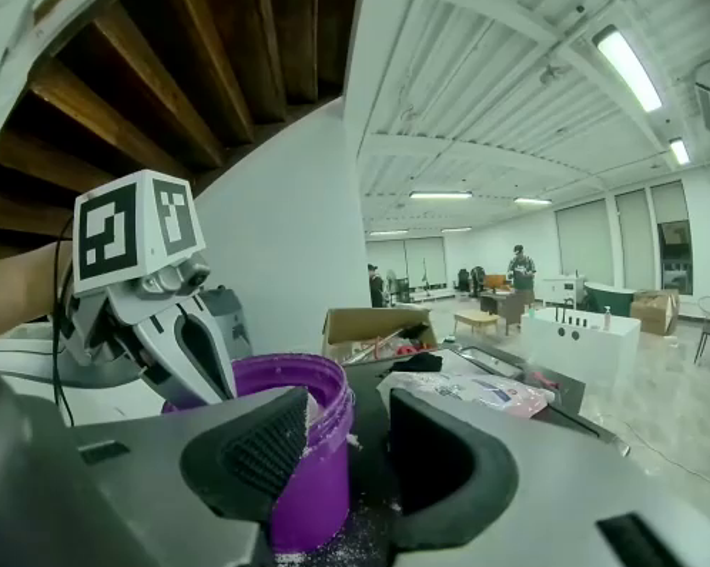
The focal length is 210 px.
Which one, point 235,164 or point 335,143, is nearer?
point 235,164

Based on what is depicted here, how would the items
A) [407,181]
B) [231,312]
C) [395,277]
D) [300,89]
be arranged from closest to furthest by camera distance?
[231,312] → [300,89] → [407,181] → [395,277]

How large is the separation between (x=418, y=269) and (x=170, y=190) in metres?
4.97

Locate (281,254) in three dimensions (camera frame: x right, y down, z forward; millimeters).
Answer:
(-510, -205, 1444)

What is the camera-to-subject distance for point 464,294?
4919 mm

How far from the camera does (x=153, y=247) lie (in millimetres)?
103

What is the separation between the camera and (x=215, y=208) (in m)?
1.31

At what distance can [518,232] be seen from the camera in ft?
14.07

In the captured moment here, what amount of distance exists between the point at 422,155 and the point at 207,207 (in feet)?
7.93

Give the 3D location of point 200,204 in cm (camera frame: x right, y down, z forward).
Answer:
(-109.1, -56.5, 127.5)

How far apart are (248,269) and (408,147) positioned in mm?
2186

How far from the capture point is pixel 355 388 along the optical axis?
0.46 metres

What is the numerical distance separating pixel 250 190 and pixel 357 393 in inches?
58.30

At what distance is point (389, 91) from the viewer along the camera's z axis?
4.945 feet

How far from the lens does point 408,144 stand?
223.2 cm

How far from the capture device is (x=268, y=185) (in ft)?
4.53

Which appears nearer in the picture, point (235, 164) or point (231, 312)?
point (231, 312)

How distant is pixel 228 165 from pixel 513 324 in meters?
4.64

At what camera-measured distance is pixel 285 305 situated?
4.840 ft

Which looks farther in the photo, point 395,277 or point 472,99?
point 395,277

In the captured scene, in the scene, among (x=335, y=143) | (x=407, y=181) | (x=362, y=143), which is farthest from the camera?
(x=407, y=181)

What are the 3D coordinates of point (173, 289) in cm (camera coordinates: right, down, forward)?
(-13.5, 0.5, 13.1)

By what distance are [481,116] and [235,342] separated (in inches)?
116.40
